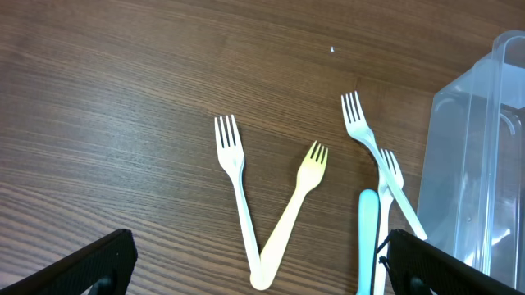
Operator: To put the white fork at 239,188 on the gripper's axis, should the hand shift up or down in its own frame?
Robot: It's down.
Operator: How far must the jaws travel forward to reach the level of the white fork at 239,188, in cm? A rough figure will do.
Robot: It's 15 cm.
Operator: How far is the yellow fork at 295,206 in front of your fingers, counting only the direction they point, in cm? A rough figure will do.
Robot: I'd say 15 cm.
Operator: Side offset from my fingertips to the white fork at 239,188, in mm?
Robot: 23 mm to the left, more or less.
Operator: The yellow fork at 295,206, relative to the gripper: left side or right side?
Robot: Confirmed: right.
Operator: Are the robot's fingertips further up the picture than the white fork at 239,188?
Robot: No.
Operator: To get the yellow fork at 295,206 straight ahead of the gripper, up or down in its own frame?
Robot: It's down.
